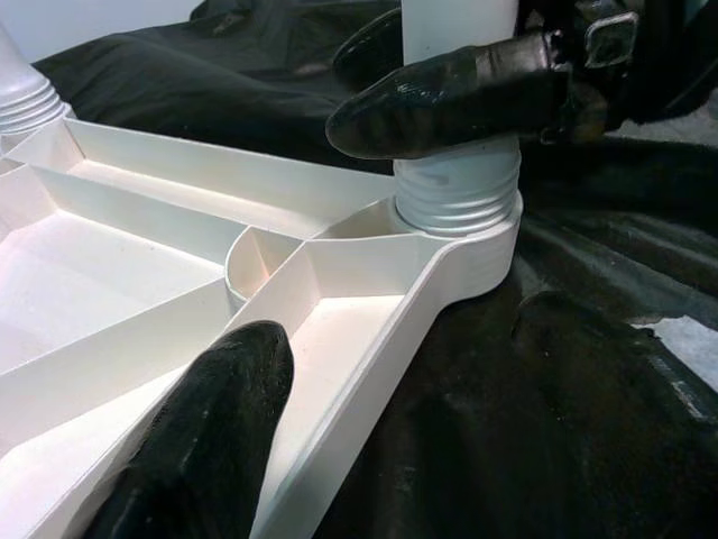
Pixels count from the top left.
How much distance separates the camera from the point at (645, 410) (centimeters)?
6.5 cm
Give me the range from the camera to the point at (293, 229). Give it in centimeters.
23.9 cm
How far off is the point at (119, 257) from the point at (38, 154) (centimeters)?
12.6 cm
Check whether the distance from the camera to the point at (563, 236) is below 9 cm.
No
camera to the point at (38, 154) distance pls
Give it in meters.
0.300 m
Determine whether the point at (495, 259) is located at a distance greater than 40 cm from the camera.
No
